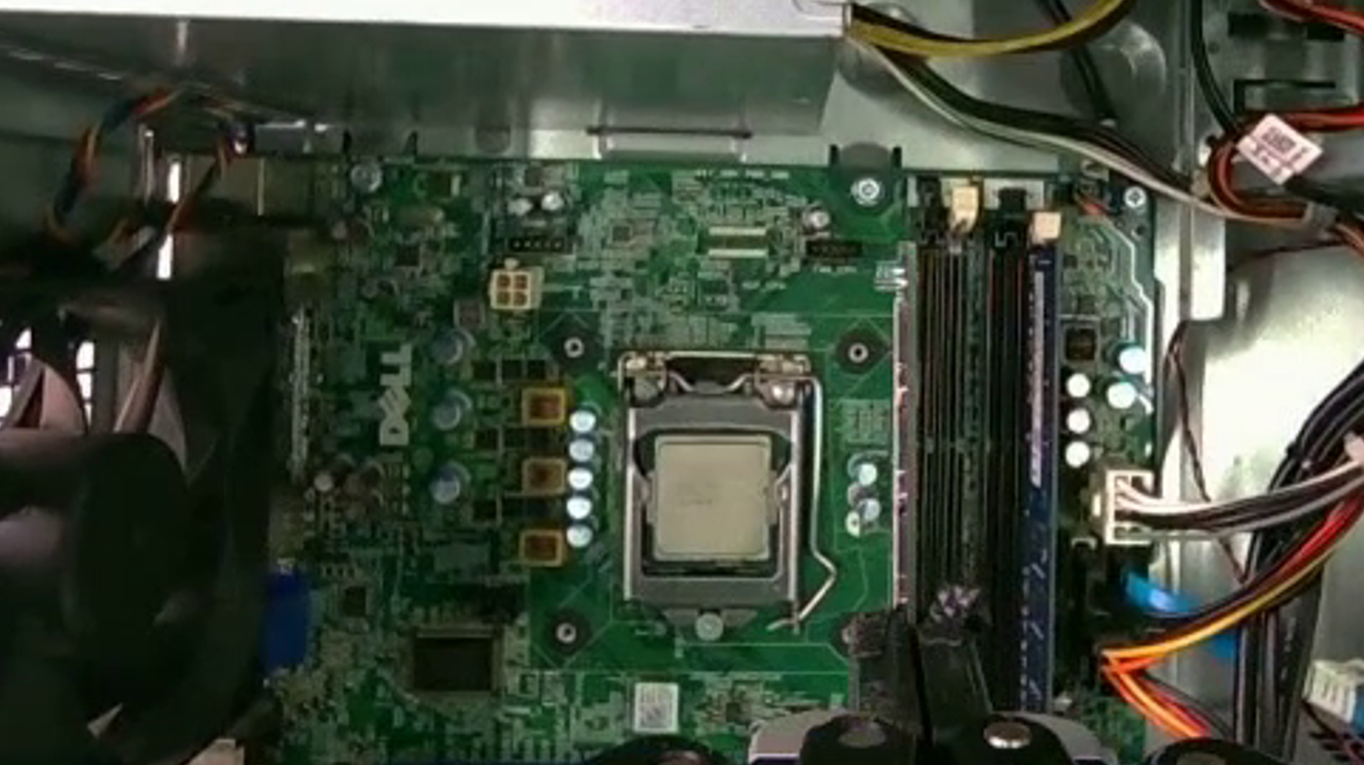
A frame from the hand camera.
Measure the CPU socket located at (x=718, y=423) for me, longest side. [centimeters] 6.6cm
